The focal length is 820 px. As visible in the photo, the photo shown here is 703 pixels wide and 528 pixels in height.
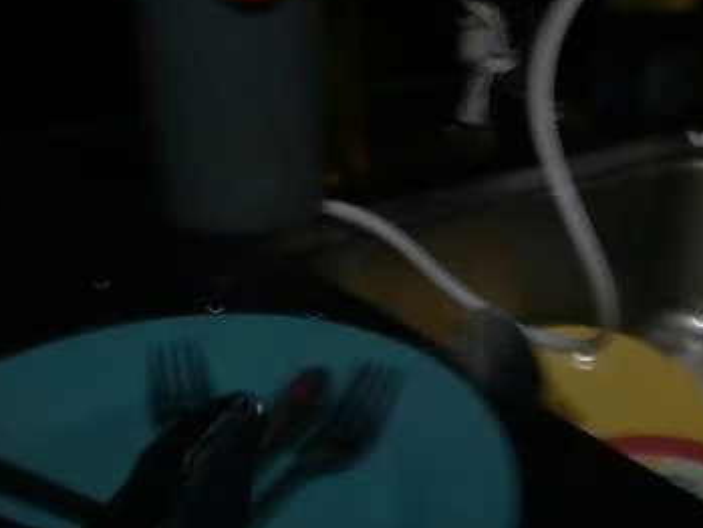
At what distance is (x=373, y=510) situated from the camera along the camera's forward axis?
0.265m

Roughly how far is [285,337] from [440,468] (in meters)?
0.112

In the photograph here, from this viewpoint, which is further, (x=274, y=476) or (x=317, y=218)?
(x=317, y=218)

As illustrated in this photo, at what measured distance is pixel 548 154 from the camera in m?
0.523

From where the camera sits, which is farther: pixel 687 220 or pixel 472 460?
pixel 687 220

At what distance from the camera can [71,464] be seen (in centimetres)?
29.9

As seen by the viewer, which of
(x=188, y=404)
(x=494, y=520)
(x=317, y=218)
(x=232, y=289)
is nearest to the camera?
(x=494, y=520)

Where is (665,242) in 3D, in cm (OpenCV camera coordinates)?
(30.8, -2.0, 77.7)

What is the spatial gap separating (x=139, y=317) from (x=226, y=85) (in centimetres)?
15.0

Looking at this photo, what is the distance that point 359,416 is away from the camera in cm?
31.0

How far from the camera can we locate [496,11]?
66.0cm

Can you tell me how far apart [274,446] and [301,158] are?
268 mm

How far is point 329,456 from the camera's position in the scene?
0.957 ft

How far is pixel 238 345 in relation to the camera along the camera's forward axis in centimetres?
35.9

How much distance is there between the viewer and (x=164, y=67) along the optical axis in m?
0.493

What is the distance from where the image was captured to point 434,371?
1.061ft

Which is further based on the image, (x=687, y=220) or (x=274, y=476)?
(x=687, y=220)

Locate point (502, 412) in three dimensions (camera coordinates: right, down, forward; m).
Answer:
(0.059, 0.058, 0.318)

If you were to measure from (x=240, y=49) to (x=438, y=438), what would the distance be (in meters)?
0.284

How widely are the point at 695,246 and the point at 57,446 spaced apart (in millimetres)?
650

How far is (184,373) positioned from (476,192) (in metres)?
0.366

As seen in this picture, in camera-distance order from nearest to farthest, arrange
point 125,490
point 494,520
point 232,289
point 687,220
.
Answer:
1. point 125,490
2. point 494,520
3. point 232,289
4. point 687,220

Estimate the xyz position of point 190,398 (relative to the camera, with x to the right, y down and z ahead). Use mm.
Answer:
(-64, 53, 335)
